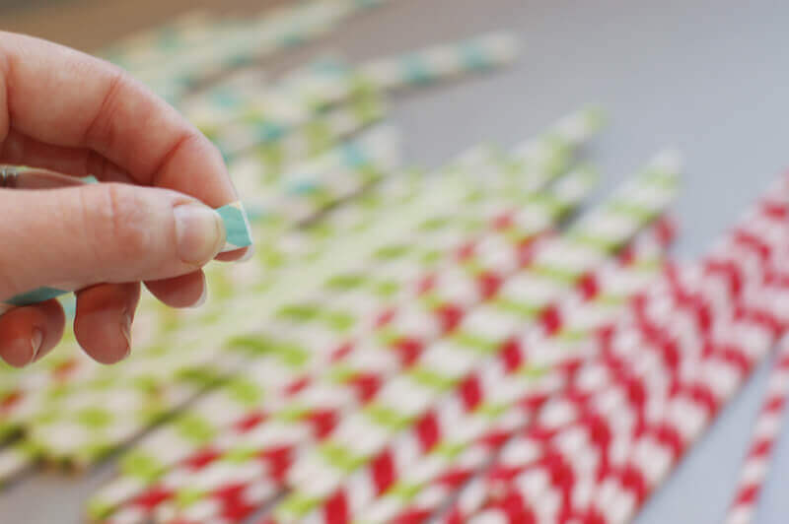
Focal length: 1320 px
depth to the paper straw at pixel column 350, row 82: 15 inches
